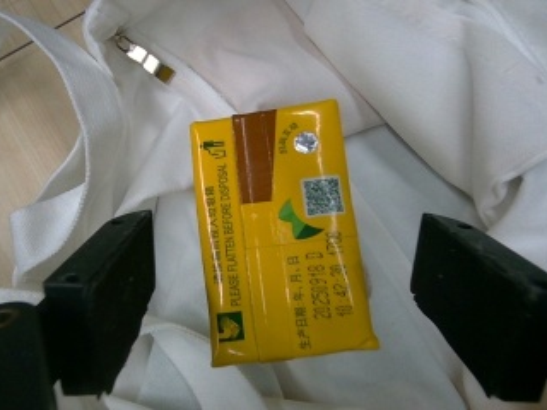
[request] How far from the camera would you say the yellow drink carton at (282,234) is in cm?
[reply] 9.1 cm
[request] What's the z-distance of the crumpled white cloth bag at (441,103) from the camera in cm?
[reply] 18.5 cm
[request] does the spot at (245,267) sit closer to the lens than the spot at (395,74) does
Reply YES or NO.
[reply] YES
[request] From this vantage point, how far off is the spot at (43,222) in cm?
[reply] 14.4 cm
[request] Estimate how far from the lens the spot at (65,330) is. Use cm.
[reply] 6.4 cm
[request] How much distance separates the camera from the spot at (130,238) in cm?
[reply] 8.3 cm
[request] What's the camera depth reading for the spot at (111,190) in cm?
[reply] 16.4 cm
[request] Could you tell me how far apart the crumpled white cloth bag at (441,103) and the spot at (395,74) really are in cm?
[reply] 2.6 cm
